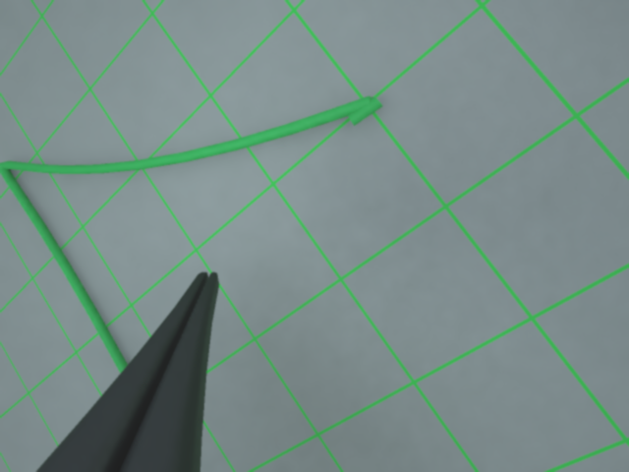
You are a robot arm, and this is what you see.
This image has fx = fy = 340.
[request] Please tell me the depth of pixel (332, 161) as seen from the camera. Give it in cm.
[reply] approx. 13.5 cm
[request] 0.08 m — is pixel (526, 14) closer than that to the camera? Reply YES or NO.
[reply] NO
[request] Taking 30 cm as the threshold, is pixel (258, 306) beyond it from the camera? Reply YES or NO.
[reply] NO
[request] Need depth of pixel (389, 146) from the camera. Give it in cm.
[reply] approx. 12.9 cm
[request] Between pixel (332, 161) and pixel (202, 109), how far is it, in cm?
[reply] approx. 6.5 cm
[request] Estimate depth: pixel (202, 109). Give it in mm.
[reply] approx. 151 mm
